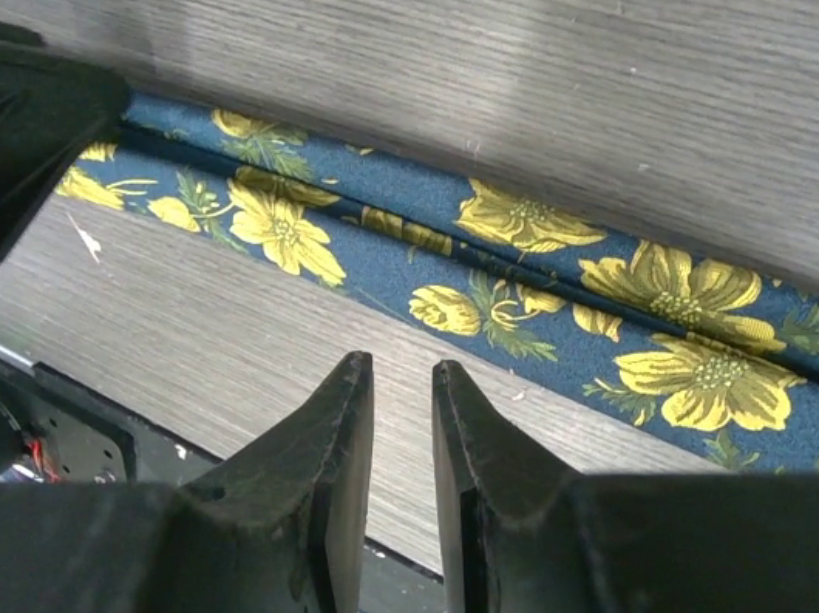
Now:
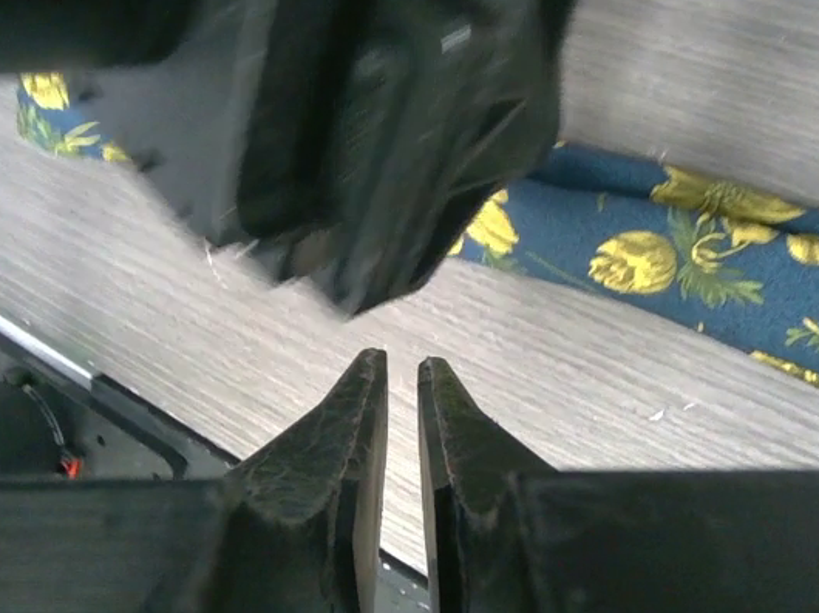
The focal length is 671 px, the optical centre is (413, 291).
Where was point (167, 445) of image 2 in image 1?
[111, 423]
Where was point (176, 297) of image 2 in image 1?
[79, 293]
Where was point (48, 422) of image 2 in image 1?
[1, 412]
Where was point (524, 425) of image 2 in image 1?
[405, 405]
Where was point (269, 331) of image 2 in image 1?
[166, 323]
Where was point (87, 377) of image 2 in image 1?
[28, 365]
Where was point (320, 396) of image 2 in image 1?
[225, 380]
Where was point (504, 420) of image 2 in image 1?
[387, 401]
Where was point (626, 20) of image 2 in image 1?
[415, 5]
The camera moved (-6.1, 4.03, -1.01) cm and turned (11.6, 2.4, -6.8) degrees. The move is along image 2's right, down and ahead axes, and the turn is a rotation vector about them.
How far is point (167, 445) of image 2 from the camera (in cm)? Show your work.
Match in image 1: (111, 423)
Lens distortion: small
Corrected for the turn = (111, 423) rotated by (-11.6, -2.4, 6.8) degrees = (34, 534)
Shift in x = 34 - 167 = -133 px
Pixels from centre = 34 - 413 = -379 px
Depth = (focal length * move right - pixels from centre * move ahead) / shift = (671 * (-6.1) - (-379) * (-1.01)) / (-133) = (-4093.1 - 382.79) / (-133) = -4475.89 / (-133) = 33.7 cm
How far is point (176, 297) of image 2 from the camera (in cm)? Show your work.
Match in image 1: (79, 293)
Lens distortion: small
Corrected for the turn = (79, 293) rotated by (-11.6, -2.4, 6.8) degrees = (32, 389)
Shift in x = 32 - 176 = -144 px
Pixels from centre = 32 - 413 = -381 px
Depth = (focal length * move right - pixels from centre * move ahead) / shift = (671 * (-6.1) - (-381) * (-1.01)) / (-144) = (-4093.1 - 384.81) / (-144) = -4477.91 / (-144) = 31.1 cm
